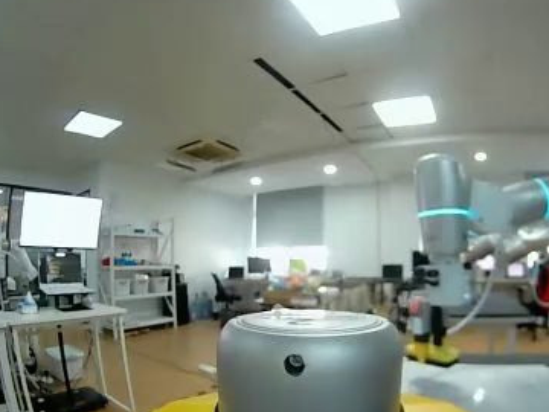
The distance from the camera to the surface at (x=316, y=63) is 2.5 metres.
The surface at (x=186, y=121) appears at a camera distance of 3.6 metres.
As far as I can tell, the surface at (x=205, y=168) is 5.3 metres from the camera.
